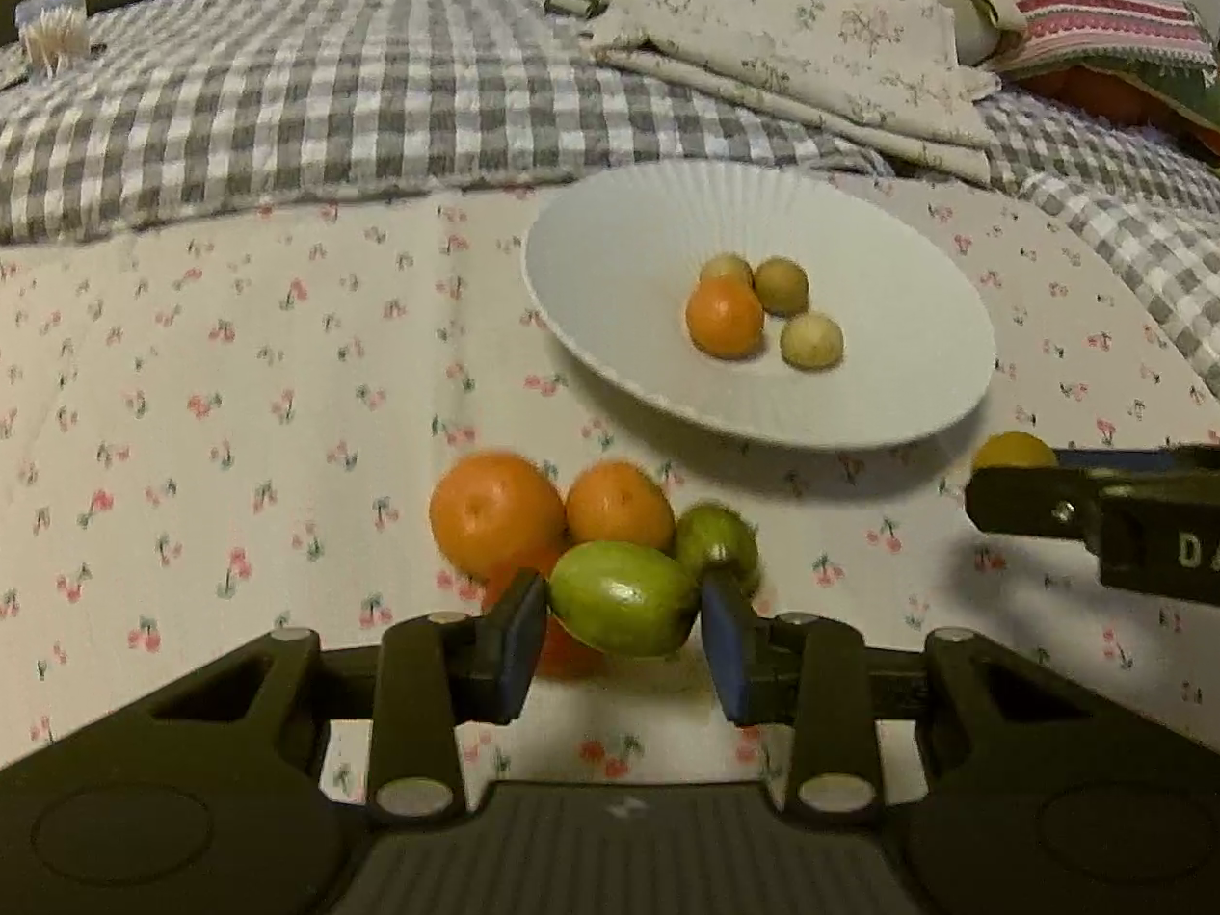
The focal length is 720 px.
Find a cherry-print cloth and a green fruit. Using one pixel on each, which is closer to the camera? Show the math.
Cherry-print cloth: at (133, 454), depth ≈ 24.8 cm
Green fruit: at (621, 597), depth ≈ 13.9 cm
Comparison: 13.9 < 24.8
Closer: green fruit
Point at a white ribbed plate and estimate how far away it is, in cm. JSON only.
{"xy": [615, 254], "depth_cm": 33.3}
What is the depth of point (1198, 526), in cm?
10.2
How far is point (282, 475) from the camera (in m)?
0.25
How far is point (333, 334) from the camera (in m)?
0.31
